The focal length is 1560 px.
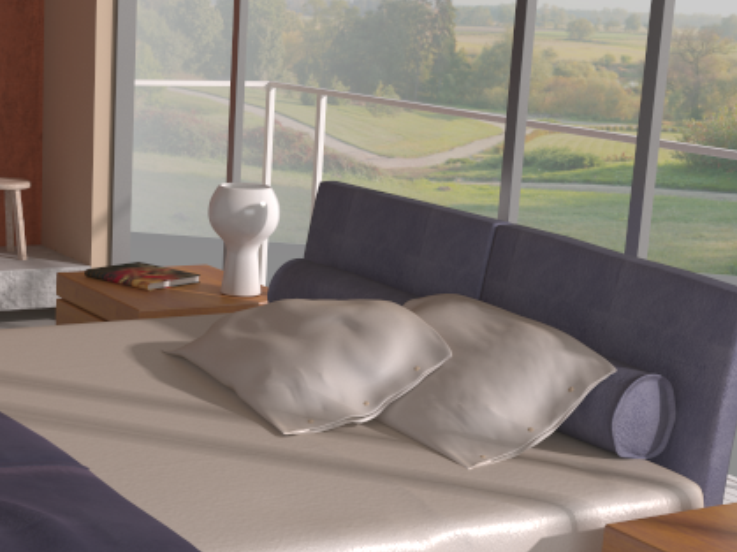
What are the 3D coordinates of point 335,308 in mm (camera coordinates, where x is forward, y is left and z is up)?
(3723, 81, -78)

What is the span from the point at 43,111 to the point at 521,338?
4.23m

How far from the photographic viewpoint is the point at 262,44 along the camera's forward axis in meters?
23.6

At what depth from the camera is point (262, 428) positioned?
11.2ft

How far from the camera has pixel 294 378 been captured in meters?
3.52

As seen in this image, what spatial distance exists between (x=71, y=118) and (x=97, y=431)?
386cm

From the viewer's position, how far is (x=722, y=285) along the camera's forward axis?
3.39 m

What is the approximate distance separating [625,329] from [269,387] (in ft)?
2.65

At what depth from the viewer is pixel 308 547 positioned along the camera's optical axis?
2714mm

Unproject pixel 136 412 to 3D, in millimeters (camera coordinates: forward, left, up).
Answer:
(3466, 521, -306)

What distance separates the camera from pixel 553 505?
9.94 ft

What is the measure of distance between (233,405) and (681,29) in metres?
20.3

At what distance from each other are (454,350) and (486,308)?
0.21m

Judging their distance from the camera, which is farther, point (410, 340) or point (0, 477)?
point (410, 340)

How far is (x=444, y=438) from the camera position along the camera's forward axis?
3326 millimetres

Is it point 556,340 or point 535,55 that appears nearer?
point 556,340

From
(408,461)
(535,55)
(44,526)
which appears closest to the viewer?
(44,526)

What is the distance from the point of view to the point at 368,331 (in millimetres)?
3598

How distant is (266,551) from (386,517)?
0.29 m

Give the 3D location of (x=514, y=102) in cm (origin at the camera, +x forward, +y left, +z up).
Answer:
(454, -41, 49)

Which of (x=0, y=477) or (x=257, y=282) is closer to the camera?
(x=0, y=477)

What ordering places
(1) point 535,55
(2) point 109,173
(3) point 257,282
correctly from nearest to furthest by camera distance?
(3) point 257,282 < (2) point 109,173 < (1) point 535,55

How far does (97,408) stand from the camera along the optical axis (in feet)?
11.4
